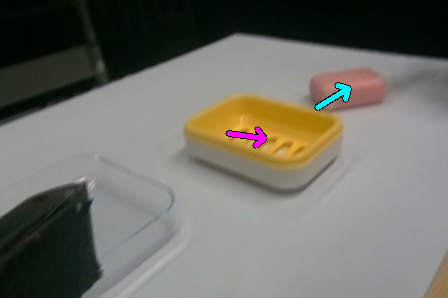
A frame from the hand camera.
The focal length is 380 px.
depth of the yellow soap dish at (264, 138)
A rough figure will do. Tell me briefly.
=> The camera sees the yellow soap dish at (264, 138) at a depth of 368 mm.
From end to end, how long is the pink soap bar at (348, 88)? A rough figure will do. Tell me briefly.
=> At its longest, the pink soap bar at (348, 88) measures roughly 86 mm.
